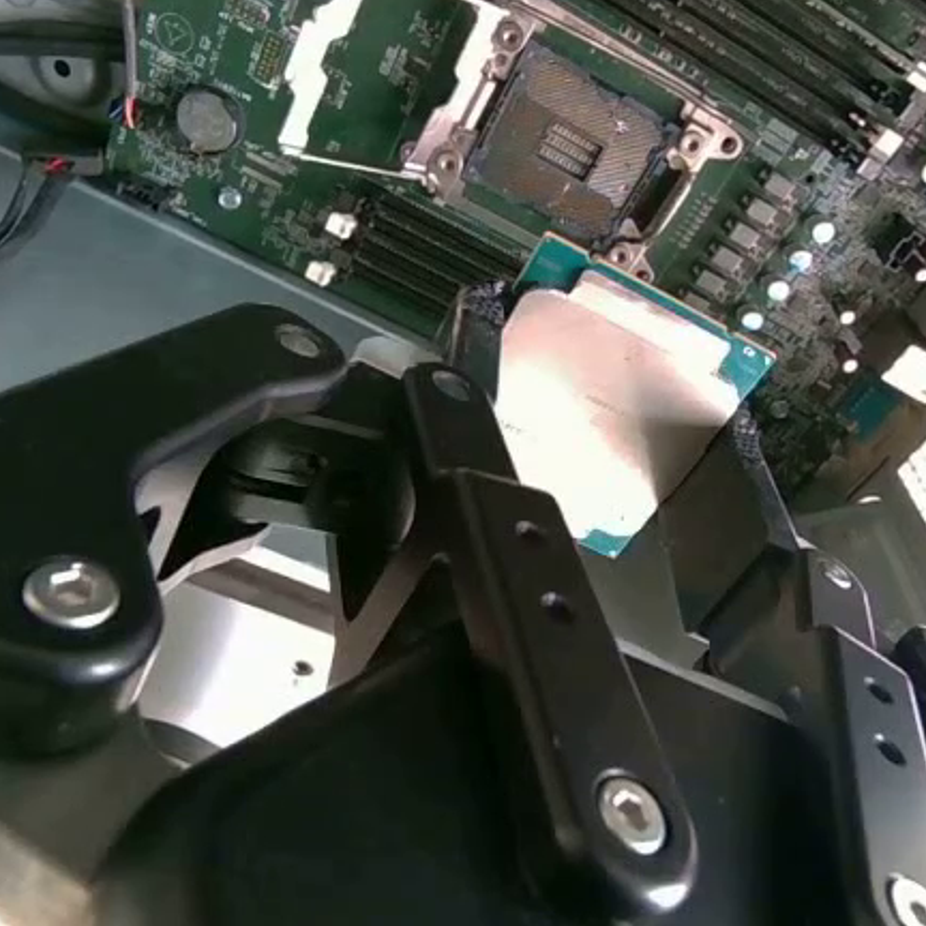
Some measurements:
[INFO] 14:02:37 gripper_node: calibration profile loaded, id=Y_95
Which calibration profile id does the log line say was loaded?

Y_95

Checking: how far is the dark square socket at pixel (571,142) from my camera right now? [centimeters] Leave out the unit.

29.0

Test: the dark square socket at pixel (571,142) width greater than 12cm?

Nope

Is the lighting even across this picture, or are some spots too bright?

The lighting is uneven, with some shiny metal surfaces washed out to near white.

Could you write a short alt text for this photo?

A black robotic gripper holds a processor chip near an open socket on a green circuit board.

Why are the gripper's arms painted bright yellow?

The gripper's arms aren't yellow; they are black with silver-coloured screws.

